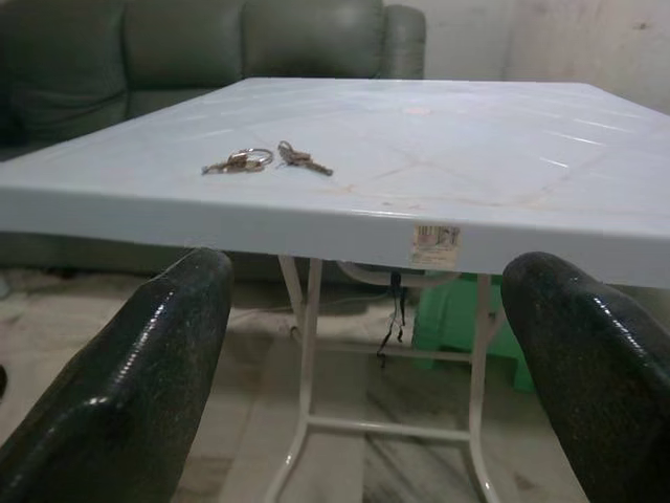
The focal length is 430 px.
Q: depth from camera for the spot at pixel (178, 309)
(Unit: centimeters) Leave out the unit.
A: 7.1
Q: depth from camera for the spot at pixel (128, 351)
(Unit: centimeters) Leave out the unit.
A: 6.0
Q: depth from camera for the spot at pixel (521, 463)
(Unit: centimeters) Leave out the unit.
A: 89.5
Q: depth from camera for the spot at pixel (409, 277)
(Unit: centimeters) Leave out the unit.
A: 77.1
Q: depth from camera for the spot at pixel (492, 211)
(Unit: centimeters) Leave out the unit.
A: 29.2
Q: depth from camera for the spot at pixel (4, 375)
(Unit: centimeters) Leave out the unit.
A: 111.0
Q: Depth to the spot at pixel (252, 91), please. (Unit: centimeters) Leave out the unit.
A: 78.3
